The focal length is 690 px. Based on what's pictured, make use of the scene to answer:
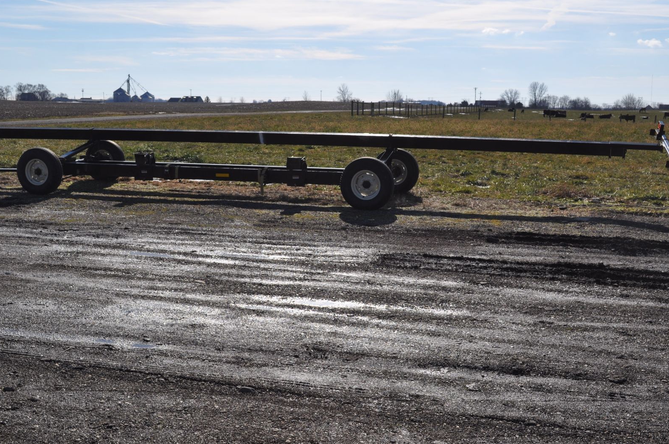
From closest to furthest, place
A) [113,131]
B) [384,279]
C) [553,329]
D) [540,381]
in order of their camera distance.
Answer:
1. [540,381]
2. [553,329]
3. [384,279]
4. [113,131]

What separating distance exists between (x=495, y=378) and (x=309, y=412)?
134 centimetres

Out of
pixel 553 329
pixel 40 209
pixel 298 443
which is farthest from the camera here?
pixel 40 209

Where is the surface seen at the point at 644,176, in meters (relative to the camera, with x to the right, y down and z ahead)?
(7.57, -1.10, 16.84)

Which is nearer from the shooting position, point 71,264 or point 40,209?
point 71,264

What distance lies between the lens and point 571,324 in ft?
18.8

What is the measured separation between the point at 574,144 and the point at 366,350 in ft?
24.2

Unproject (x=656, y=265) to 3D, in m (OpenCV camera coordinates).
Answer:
(3.51, 0.47, 7.56)

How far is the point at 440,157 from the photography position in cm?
2137

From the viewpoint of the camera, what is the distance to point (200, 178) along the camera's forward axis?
12.4 m

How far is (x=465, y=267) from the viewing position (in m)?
7.50

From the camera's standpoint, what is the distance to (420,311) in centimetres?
600

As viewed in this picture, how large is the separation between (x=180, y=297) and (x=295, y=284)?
3.69ft

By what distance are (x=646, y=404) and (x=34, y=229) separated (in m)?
7.87

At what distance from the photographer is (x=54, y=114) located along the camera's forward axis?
6640 cm

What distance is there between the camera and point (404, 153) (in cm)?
1261

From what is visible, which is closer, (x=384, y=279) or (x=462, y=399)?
(x=462, y=399)

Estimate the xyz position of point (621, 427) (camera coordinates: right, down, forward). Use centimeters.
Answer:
(168, 120, 407)

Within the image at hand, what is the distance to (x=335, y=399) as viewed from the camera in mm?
4359

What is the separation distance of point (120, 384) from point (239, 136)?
843 centimetres

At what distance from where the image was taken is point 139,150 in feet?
73.3

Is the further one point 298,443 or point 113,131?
point 113,131

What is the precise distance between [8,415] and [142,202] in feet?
25.5
